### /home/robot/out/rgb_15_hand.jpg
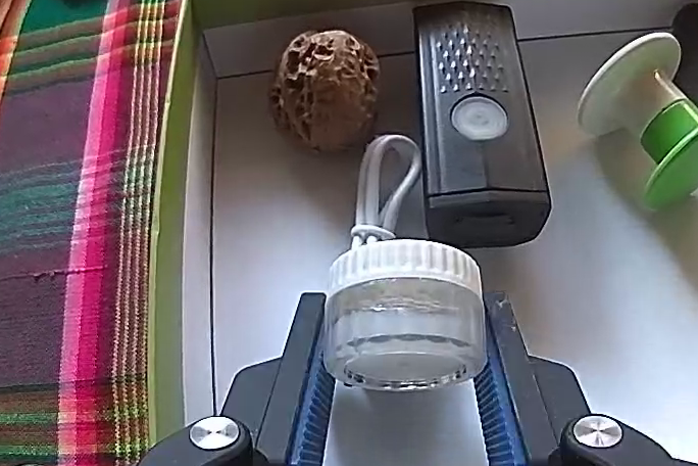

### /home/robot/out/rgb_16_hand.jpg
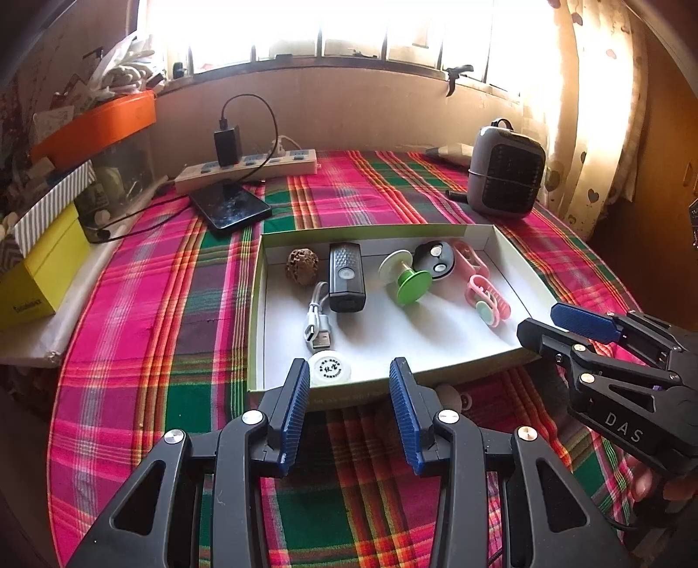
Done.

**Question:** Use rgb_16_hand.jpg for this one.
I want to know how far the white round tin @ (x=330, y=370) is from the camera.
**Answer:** 15.3 cm

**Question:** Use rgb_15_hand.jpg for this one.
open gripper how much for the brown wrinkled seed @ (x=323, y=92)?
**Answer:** 2.6 cm

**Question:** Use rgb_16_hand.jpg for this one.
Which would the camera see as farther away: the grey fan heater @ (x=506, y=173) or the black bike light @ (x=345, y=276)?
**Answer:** the grey fan heater

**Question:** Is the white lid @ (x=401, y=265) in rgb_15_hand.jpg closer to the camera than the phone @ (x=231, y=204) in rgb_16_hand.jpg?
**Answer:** yes

